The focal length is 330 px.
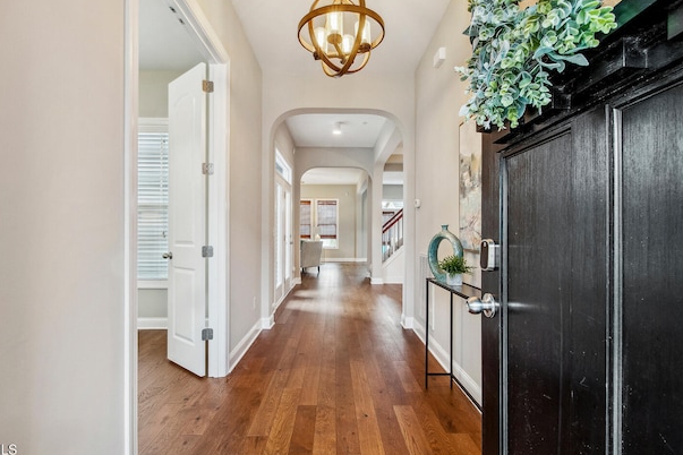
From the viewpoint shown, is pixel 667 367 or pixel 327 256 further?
pixel 327 256

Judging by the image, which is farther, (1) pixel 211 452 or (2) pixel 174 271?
(2) pixel 174 271

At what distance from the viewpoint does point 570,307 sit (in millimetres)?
668

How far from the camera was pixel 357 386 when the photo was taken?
2.38m

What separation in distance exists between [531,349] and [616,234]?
1.23 feet

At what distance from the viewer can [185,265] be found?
262 cm

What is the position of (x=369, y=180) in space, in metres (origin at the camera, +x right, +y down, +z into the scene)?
(0.69, -1.15, 8.14)

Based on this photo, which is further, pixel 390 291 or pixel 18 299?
pixel 390 291

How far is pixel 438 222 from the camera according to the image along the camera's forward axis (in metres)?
2.92

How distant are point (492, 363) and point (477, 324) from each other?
126 centimetres

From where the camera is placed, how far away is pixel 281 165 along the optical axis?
5769mm

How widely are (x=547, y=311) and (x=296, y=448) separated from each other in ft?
4.99

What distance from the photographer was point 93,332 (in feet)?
3.75

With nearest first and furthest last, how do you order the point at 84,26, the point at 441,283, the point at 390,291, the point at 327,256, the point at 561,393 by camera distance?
the point at 561,393, the point at 84,26, the point at 441,283, the point at 390,291, the point at 327,256

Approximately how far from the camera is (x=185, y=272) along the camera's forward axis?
103 inches

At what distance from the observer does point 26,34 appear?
898 mm

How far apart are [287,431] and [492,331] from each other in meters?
1.41

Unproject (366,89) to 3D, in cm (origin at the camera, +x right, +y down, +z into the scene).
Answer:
(29, -159, 384)

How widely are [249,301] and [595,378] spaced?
302cm

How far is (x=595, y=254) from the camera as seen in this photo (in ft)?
1.97

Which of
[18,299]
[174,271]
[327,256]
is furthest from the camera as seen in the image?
[327,256]

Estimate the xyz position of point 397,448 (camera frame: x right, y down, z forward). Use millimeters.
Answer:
(286, 1144, 1704)

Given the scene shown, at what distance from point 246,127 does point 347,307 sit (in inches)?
114
